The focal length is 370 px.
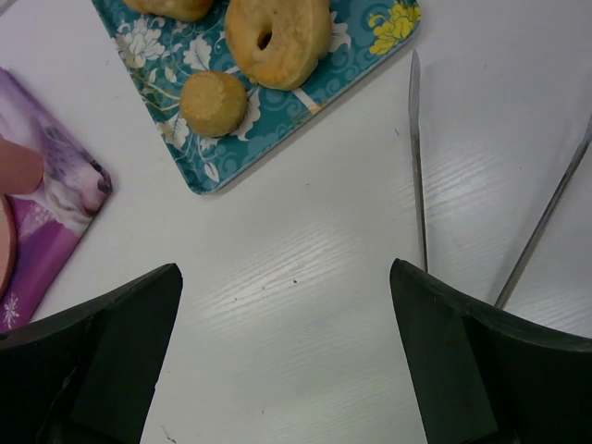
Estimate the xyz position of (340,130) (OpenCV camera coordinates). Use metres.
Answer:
(0.039, -0.085, 0.331)

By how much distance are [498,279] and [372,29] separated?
0.782 ft

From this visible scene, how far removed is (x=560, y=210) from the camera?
0.27 meters

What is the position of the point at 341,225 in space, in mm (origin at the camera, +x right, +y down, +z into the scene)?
(39, 1, 324)

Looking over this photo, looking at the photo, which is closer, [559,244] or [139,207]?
[559,244]

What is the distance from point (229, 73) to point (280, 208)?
0.15 m

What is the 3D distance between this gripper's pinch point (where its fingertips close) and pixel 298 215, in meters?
0.19

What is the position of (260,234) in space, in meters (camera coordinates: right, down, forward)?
(-0.036, 0.009, 0.350)

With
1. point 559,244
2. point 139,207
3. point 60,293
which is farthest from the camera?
point 60,293

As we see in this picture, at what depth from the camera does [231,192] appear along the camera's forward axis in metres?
0.36

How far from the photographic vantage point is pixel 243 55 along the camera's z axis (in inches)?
13.35

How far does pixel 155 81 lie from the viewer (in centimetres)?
40.7

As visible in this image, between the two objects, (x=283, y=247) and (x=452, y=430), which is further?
(x=283, y=247)

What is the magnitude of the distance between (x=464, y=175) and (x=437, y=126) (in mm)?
47

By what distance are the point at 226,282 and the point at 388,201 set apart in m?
0.17

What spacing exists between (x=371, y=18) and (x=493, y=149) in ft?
0.52

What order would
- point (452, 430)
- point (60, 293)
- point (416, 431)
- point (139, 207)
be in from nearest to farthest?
point (452, 430) < point (416, 431) < point (139, 207) < point (60, 293)

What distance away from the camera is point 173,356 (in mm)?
374

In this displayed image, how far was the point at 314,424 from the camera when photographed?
12.53 inches

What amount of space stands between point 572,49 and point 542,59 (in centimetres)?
2.0

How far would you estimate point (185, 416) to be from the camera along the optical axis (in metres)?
0.36

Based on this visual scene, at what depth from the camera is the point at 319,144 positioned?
33.7 centimetres

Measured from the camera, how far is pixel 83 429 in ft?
0.27

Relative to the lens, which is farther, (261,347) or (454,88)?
(261,347)

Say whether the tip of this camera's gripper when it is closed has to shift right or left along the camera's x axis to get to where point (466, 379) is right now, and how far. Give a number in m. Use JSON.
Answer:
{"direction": "right", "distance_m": 0.044}

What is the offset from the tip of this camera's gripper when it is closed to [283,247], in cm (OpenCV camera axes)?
(-0.8, 0.2, 19.2)

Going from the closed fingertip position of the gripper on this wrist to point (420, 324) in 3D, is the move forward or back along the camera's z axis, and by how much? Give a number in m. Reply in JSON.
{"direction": "back", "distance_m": 0.034}
